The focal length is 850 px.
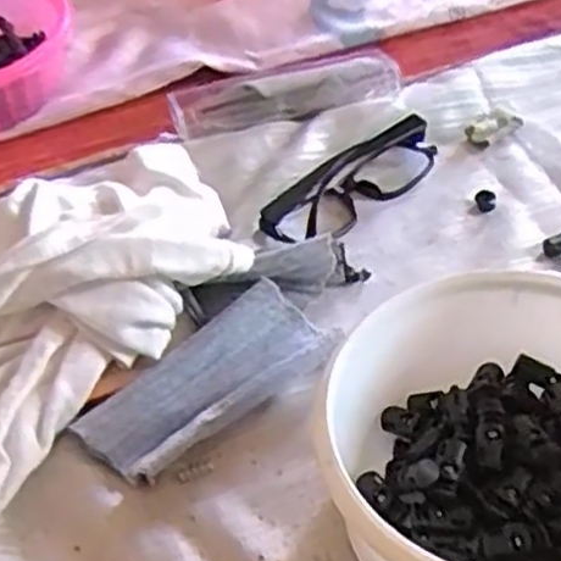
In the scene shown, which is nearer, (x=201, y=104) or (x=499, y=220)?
(x=499, y=220)

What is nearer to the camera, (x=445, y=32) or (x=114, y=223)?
(x=114, y=223)

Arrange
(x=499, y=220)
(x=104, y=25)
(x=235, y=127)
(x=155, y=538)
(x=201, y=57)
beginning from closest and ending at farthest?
(x=155, y=538) < (x=499, y=220) < (x=235, y=127) < (x=201, y=57) < (x=104, y=25)

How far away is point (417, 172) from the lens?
1.830ft

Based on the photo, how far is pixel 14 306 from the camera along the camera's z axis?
0.432 metres

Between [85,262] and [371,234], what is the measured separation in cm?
17.8

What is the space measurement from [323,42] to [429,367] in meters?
0.369

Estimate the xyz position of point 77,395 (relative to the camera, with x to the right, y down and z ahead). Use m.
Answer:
(-0.097, 0.057, 0.421)

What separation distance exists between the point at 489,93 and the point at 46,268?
346 mm

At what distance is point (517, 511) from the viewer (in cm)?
33.8

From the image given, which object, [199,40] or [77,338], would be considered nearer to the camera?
[77,338]

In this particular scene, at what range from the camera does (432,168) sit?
56.1 cm

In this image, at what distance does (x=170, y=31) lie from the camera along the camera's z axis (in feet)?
2.388

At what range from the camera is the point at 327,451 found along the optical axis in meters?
0.310

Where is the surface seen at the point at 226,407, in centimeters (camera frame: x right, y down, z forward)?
(-2.6, 6.2, 40.7)

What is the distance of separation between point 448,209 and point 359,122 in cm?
8.8

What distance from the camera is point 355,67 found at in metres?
0.605

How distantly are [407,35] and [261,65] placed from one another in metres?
0.121

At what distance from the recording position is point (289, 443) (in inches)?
15.98

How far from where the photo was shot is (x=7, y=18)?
73.9cm

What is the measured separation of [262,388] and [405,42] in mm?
385

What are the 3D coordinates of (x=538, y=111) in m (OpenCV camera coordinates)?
(0.181, -0.117, 0.596)

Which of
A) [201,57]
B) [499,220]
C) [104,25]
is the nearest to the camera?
[499,220]
